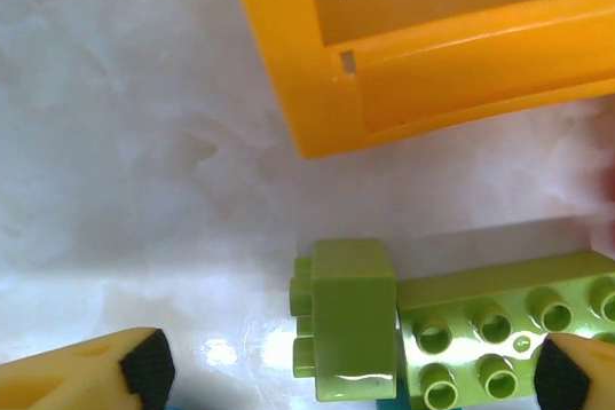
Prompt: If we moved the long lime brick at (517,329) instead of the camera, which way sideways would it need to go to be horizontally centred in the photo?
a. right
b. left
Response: b. left

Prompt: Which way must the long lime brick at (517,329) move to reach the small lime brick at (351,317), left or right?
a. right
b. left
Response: b. left

